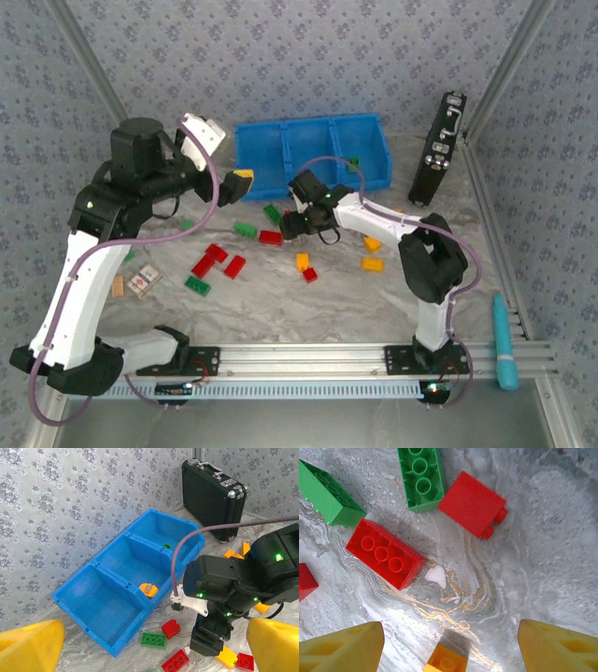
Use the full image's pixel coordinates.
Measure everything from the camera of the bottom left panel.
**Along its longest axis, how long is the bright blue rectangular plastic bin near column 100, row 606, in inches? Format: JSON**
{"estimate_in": 18}

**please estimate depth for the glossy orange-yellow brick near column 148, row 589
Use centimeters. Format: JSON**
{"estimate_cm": 57}

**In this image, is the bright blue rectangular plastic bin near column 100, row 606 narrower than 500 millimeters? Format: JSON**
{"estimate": true}

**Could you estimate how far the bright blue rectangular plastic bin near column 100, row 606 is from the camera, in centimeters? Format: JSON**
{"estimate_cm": 59}

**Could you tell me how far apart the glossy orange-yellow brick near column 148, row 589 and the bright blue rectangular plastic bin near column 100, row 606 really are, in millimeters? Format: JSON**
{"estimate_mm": 170}

